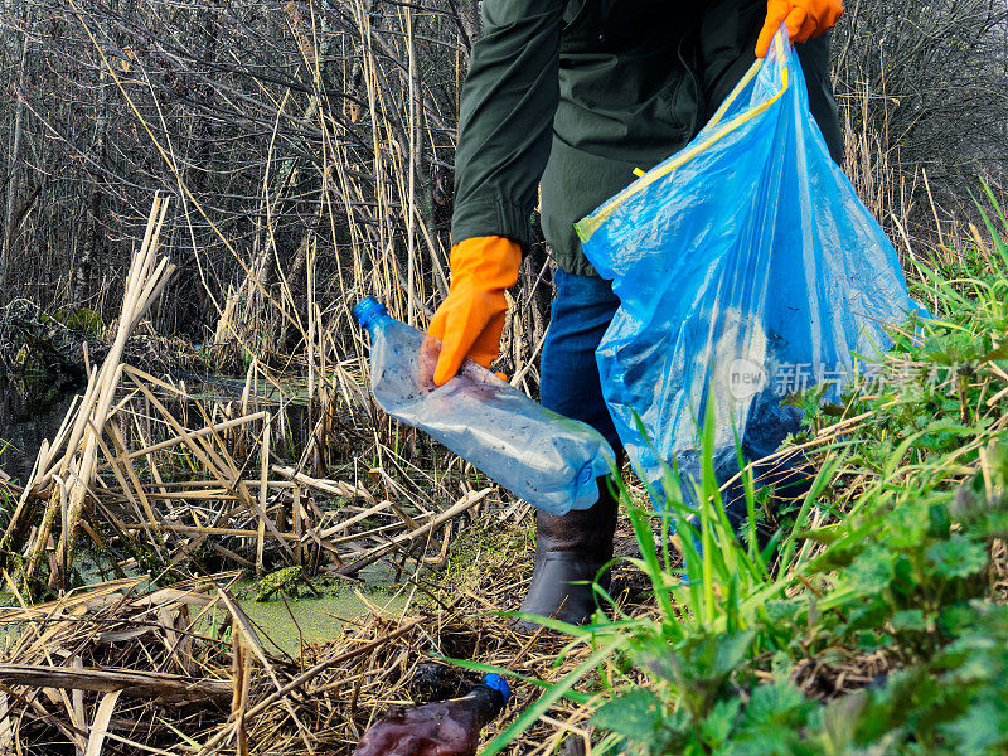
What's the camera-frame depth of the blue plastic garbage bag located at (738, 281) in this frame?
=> about 1.57 m
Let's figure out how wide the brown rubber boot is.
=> about 0.10 m
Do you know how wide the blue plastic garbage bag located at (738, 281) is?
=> about 0.40 m
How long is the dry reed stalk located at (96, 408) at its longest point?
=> about 0.59 m
